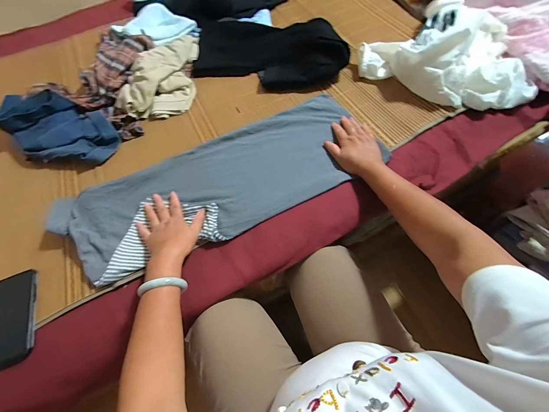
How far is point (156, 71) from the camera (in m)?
0.679
